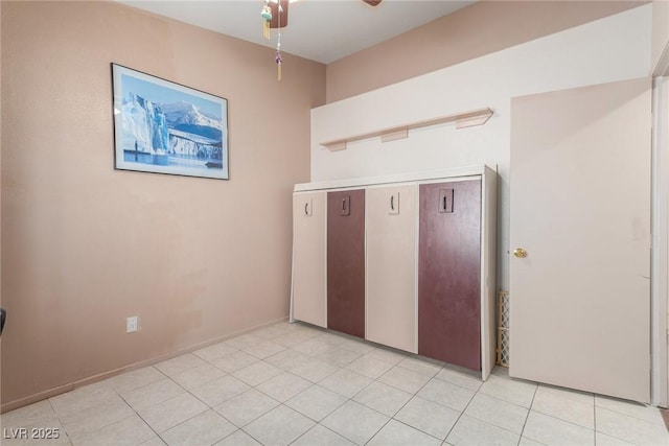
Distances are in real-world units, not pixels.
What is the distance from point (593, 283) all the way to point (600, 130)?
3.20ft

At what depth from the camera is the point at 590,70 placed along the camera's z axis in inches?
89.3

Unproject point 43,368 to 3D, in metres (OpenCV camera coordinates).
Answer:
(-1.94, 0.97, 2.17)

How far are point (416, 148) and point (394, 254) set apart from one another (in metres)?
1.06

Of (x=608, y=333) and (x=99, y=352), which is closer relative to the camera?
(x=608, y=333)

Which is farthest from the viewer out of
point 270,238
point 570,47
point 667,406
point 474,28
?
point 270,238

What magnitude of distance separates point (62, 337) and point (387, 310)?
2407 millimetres

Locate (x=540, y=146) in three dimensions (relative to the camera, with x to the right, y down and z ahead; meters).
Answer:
(1.41, -0.52, 2.23)

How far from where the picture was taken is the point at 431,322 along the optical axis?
2.56 meters

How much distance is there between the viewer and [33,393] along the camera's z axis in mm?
2129

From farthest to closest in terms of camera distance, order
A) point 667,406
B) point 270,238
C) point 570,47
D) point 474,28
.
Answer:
point 270,238 > point 474,28 > point 570,47 > point 667,406

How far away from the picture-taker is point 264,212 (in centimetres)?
347

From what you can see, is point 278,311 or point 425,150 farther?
point 278,311

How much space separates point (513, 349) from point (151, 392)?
2557mm

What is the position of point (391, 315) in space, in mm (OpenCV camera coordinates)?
(489, 798, 2797)

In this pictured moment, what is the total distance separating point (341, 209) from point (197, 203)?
1316 mm

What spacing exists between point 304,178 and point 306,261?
1.05 meters

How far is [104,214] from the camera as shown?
242 cm

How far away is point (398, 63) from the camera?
3.39m

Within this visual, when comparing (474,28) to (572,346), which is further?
(474,28)

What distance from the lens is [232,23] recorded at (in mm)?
2957

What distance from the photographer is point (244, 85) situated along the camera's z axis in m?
3.26

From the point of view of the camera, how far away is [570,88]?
2.27 meters
